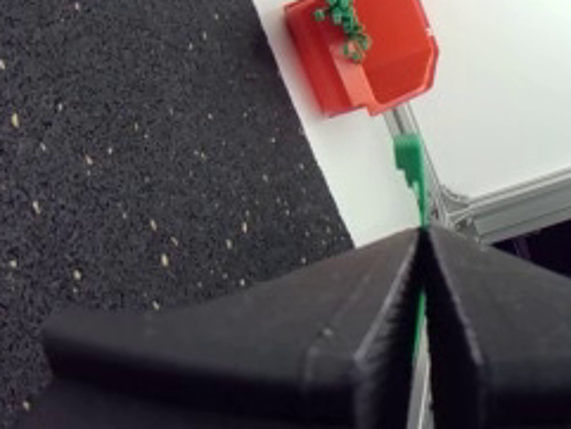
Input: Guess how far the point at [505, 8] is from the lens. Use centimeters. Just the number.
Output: 73.0
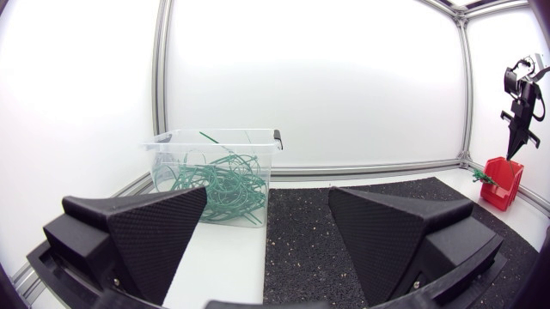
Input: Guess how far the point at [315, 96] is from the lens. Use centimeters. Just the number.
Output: 59.3
